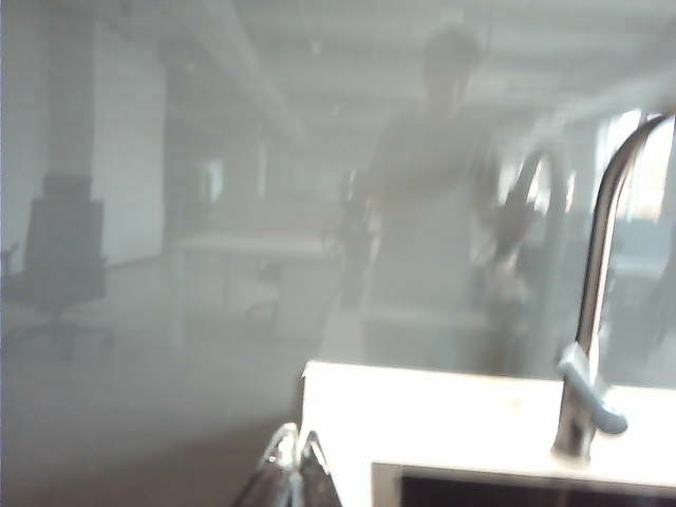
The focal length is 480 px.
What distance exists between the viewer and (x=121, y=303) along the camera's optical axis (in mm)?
652

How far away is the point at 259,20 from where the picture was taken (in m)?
0.615

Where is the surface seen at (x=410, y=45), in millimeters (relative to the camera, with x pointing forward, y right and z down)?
(618, 81, -268)

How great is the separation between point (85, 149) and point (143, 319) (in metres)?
0.237

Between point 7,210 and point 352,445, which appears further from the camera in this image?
point 7,210

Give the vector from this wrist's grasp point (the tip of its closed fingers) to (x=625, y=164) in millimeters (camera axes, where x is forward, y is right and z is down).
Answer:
(433, 315, -137)

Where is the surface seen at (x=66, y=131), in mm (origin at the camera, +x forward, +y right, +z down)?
(633, -369, -162)

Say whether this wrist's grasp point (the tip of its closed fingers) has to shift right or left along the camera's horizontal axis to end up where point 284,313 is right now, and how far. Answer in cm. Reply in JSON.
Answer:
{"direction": "left", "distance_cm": 7.6}

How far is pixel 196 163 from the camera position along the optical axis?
633 mm

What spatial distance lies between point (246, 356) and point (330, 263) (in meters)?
0.172

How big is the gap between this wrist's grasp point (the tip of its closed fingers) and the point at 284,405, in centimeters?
59.7

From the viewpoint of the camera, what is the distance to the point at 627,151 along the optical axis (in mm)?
519

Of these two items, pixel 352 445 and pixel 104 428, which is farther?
pixel 104 428

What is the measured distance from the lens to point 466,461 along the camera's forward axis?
1.814 ft

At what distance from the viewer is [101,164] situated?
0.636 metres

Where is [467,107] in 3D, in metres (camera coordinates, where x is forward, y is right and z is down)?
(0.625, 0.156, -0.192)

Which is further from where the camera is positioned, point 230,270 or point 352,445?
point 230,270

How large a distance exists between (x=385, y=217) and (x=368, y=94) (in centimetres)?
16.1

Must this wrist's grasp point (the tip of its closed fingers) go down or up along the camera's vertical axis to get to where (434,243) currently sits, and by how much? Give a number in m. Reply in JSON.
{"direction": "up", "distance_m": 0.053}

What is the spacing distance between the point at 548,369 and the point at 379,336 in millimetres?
235

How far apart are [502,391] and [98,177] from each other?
1.989 feet

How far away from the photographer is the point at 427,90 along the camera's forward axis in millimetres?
623

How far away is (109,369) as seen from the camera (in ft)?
2.165

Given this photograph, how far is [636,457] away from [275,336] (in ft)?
1.556

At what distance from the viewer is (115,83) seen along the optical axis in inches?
24.64
